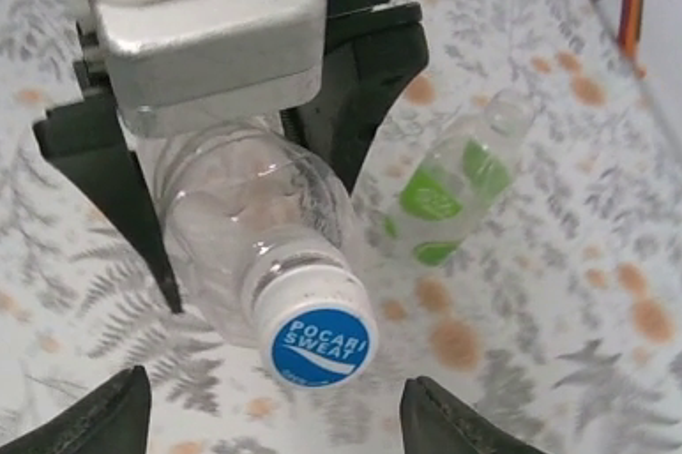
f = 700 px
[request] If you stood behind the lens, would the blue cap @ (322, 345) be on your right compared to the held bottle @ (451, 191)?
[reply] No
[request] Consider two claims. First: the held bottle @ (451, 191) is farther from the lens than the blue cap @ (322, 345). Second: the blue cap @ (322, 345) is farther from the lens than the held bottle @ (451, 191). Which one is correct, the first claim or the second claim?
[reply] The first claim
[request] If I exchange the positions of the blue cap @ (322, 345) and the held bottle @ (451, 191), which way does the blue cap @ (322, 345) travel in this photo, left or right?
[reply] Right
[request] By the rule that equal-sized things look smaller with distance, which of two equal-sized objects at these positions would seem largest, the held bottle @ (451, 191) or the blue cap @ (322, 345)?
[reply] The blue cap
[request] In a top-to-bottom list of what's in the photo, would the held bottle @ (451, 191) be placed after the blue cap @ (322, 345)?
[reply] No
